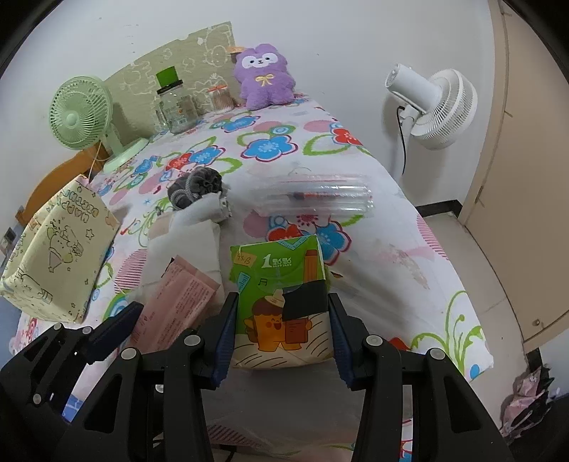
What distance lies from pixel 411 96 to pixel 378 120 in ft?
0.713

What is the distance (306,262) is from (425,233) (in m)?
0.113

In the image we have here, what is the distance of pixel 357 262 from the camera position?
0.150 metres

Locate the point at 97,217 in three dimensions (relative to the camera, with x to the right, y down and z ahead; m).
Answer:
(-0.233, -0.033, 0.201)

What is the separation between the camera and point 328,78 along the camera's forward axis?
52.4 centimetres

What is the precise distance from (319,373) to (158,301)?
0.111 metres

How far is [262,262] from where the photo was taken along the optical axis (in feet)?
0.387

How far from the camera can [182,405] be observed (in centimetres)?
4.6

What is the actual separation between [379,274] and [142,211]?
11.49 inches

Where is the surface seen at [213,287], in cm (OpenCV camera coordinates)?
(-4.4, 2.8, 13.2)

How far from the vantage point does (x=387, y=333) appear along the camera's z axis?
114mm

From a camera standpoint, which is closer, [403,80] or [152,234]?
[152,234]

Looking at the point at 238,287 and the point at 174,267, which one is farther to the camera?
the point at 174,267

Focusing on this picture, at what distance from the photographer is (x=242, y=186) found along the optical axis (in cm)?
23.8

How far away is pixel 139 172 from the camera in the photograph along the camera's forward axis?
369mm

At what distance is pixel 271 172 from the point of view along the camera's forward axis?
0.244 metres

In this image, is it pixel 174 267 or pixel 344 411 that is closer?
pixel 344 411
